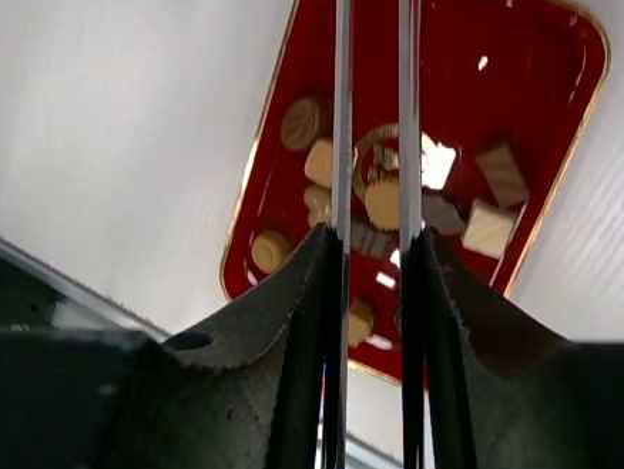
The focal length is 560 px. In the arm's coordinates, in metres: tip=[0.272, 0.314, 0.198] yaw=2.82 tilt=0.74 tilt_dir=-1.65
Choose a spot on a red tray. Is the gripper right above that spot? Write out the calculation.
Red tray: pixel (513, 56)
Going straight down, the gripper lands at: (448, 153)
Offset right in the picture ≈ 0.034 m
Offset up in the picture ≈ 0.055 m
Picture right, in the arm's axes = (cos(yaw), sin(yaw)) = (cos(2.82), sin(2.82)) = (-0.949, 0.316)
Picture up, in the arm's axes = (-sin(yaw), cos(yaw)) = (-0.316, -0.949)
Move = offset right × picture right + offset up × picture up = 0.034 × (-0.949, 0.316) + 0.055 × (-0.316, -0.949) = (-0.050, -0.041) m
Goal = tip + move = (0.272, 0.314) + (-0.050, -0.041) = (0.222, 0.273) m
Length of the move = √((-0.050)² + (-0.041)²) = 0.065 m
Lined up (within 0.02 m)? 0.065 ≥ 0.02, so no
